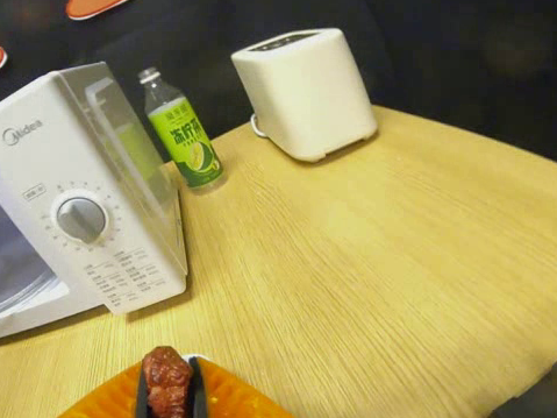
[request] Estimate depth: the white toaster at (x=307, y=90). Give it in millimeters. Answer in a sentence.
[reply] The range from the camera to the white toaster at (x=307, y=90) is 404 millimeters.
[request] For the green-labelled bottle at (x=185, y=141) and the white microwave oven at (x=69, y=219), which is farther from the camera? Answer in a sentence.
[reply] Of the green-labelled bottle at (x=185, y=141) and the white microwave oven at (x=69, y=219), the camera is farther from the green-labelled bottle.
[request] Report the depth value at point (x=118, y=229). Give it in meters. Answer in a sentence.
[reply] From the viewpoint of this photo, point (x=118, y=229) is 0.269 meters away.
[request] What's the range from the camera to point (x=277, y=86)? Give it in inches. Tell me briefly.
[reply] Point (x=277, y=86) is at a depth of 15.9 inches.
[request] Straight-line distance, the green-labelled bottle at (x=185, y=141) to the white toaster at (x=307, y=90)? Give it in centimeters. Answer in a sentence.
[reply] The vector from the green-labelled bottle at (x=185, y=141) to the white toaster at (x=307, y=90) has a length of 18.4 centimeters.
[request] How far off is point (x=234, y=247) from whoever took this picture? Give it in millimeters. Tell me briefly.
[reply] The camera sees point (x=234, y=247) at a depth of 376 millimeters.
